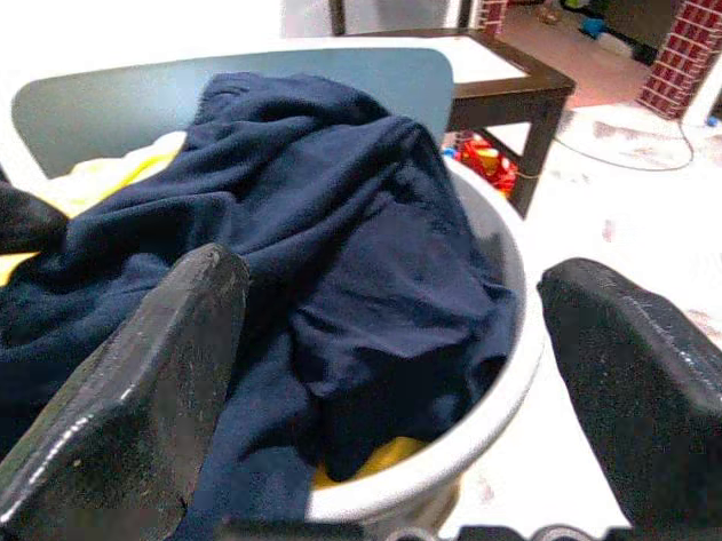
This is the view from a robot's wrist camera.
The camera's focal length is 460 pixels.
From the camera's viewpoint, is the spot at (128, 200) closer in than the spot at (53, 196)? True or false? true
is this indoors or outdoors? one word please indoors
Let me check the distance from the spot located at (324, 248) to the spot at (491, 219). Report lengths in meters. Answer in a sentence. That's roughly 0.15m.
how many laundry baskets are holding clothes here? just one
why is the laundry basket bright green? it isn't green, the basket is white.
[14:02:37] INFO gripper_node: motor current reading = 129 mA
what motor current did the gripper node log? 129 mA
